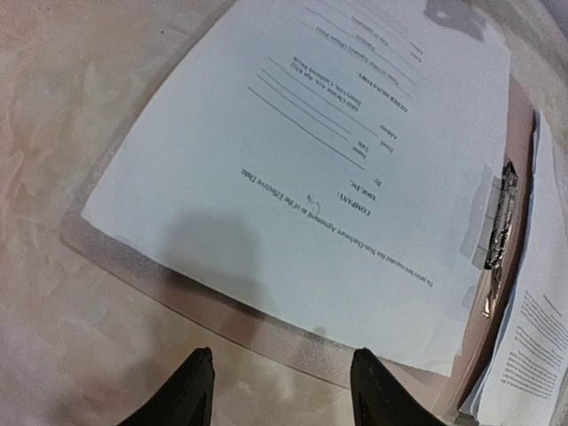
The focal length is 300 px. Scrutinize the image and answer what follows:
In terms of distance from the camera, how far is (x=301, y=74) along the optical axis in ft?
0.485

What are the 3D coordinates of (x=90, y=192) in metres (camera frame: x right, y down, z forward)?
(-0.084, -0.007, 0.115)

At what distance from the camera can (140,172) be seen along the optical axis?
0.122 meters

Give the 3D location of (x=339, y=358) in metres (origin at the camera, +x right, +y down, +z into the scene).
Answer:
(0.029, 0.076, 0.137)

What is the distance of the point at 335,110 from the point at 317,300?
96 mm

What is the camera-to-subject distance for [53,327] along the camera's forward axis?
10.3cm

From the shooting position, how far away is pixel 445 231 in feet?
0.535

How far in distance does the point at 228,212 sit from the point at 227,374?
2.95 inches

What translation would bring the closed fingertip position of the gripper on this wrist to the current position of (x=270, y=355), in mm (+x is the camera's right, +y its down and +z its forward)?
(-6, 15, 36)

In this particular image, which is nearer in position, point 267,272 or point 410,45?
point 267,272

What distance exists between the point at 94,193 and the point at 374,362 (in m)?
0.127

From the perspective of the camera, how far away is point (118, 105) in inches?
4.79

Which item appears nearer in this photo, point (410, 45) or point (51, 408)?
point (51, 408)

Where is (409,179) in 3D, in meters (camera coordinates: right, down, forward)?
(0.072, -0.016, 0.159)

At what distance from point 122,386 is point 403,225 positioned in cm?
16.3

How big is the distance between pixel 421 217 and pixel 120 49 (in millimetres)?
185

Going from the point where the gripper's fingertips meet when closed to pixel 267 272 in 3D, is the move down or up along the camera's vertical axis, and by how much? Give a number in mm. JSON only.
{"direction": "up", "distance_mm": 24}

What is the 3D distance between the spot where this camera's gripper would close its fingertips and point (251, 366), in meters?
0.042

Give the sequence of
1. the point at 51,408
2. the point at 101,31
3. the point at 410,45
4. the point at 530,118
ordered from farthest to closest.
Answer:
the point at 530,118, the point at 410,45, the point at 101,31, the point at 51,408

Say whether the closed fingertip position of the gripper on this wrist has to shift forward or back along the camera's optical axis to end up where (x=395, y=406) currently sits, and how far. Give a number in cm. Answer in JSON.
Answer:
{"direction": "back", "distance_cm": 3.4}

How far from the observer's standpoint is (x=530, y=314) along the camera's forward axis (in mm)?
183

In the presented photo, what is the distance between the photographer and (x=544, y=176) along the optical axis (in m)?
0.211

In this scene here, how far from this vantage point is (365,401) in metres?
0.077

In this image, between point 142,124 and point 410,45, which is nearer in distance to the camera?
point 142,124

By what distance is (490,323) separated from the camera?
17.1cm

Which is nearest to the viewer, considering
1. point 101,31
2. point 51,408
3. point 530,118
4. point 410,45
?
point 51,408

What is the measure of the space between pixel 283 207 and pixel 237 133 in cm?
4.0
